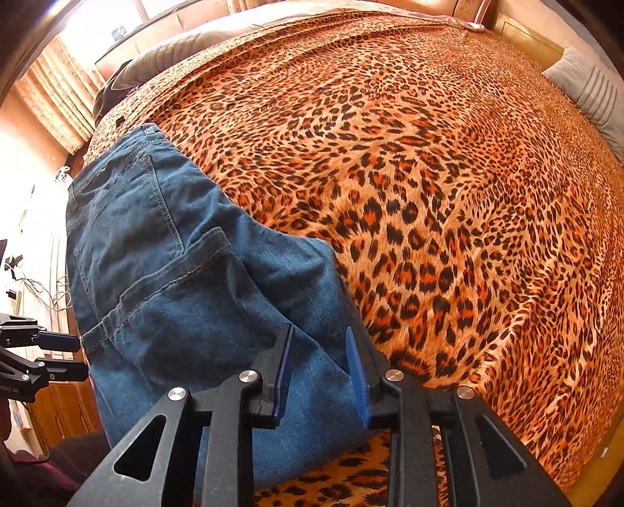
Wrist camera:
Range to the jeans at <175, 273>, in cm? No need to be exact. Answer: Around 14 cm.
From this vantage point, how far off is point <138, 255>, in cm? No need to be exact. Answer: I'd say 15 cm.
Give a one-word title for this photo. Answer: Laundry
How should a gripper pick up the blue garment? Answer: Pinch a fold and lift gently
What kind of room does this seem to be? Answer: It looks like a bedroom with a window and curtains.
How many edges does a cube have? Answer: Twelve edges
